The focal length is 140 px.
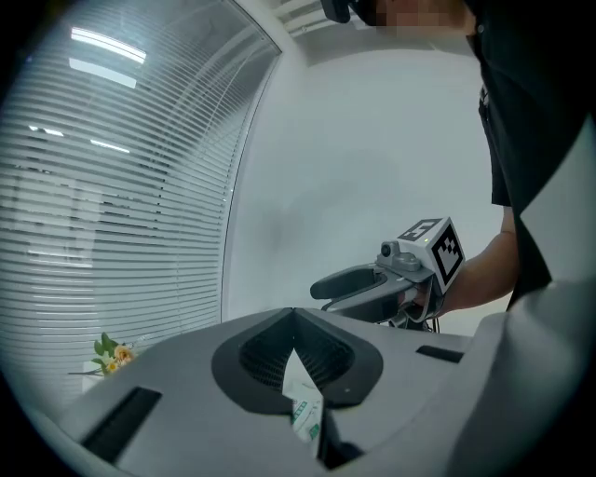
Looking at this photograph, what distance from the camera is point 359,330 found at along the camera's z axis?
0.215 feet

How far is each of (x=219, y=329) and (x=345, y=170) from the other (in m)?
0.689

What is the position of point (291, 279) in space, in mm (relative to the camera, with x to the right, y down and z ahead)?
(-28, 214, 706)

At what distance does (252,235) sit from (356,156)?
594mm

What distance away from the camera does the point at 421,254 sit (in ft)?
0.433

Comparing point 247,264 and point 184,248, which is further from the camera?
point 247,264

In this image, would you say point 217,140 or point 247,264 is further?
point 247,264

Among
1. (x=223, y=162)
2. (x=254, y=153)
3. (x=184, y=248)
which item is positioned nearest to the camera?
(x=184, y=248)

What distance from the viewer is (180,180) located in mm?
347

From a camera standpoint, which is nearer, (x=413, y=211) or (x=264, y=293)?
(x=413, y=211)

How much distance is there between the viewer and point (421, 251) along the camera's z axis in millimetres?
130

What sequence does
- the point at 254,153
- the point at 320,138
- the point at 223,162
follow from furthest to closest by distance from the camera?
the point at 320,138
the point at 254,153
the point at 223,162

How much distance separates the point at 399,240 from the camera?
0.176 meters

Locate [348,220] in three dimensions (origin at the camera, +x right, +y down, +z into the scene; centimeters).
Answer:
(21.8, -7.7, 57.5)

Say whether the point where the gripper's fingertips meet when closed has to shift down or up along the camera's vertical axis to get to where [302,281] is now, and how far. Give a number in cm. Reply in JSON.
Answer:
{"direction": "down", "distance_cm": 16.2}

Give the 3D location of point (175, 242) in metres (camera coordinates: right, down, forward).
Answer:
(-0.385, 0.013, 0.363)

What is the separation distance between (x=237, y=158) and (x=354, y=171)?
50.2cm

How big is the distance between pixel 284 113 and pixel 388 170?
663 millimetres

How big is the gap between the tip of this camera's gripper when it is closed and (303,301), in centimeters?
61.5

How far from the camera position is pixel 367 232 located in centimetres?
53.5

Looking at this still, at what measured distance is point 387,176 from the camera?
49.4 cm

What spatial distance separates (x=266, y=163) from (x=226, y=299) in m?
0.641

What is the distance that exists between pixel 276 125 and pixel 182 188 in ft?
1.889

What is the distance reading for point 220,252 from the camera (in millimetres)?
508

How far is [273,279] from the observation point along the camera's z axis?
0.757 m

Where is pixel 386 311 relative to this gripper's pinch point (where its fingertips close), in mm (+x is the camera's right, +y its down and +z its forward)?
(85, 24, 14)

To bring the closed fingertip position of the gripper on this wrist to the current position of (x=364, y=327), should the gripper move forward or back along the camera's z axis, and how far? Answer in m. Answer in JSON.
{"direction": "back", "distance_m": 0.043}
